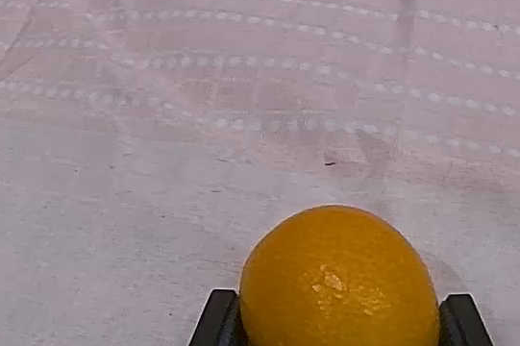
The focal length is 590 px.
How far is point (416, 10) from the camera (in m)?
0.20
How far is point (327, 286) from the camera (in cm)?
10.1
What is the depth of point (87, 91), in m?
0.17
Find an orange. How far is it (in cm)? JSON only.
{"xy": [340, 308], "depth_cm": 9.9}
